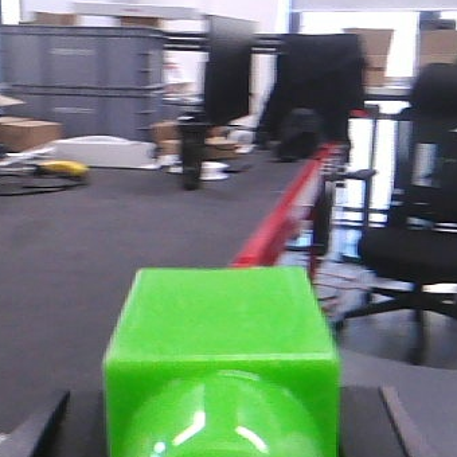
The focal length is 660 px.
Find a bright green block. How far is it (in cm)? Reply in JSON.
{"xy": [222, 356], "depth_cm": 8.5}
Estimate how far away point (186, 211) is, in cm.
127.3
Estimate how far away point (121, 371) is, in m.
0.086
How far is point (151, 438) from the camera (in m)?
0.081
